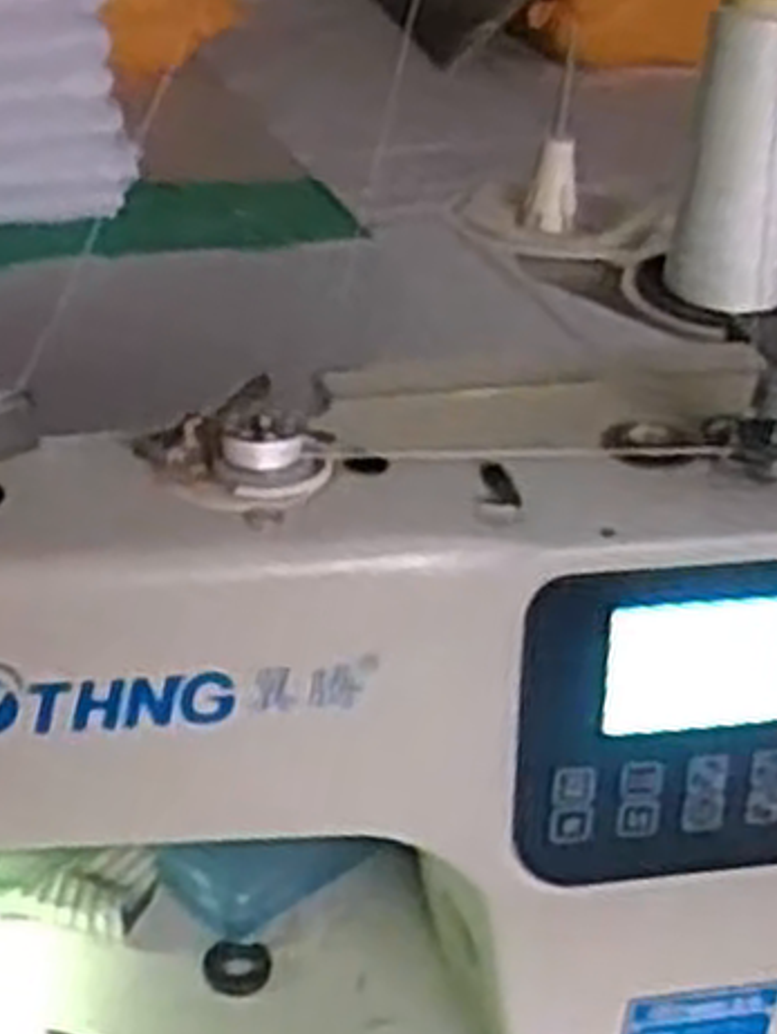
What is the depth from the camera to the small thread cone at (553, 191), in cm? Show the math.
Edges: (562, 136), (547, 235)
Physical size across the line of sight ~ 5.9 cm
Size in the image = sqrt((562 - 547)**2 + (235 - 136)**2) = 100 px
Focal length ~ 1740 px
Depth = focal length * physical size / size in the image = 1740 * 5.9 / 100 = 102.7 cm
